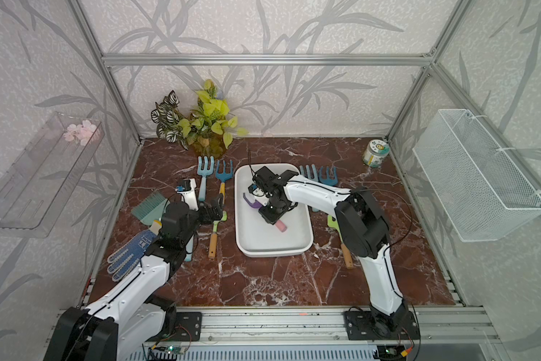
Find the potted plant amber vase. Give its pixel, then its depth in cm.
(206, 128), 102.5 cm
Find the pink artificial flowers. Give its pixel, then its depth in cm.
(82, 133), 78.1 cm
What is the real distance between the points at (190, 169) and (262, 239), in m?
0.435
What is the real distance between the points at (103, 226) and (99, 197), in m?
0.112
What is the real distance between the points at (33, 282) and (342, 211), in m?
0.803
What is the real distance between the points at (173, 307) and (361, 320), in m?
0.521
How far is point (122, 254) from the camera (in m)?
0.881
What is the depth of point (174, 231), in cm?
63.2
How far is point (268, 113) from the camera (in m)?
1.180
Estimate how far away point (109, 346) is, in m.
0.409
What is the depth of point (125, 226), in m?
0.955
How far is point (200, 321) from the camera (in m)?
0.755
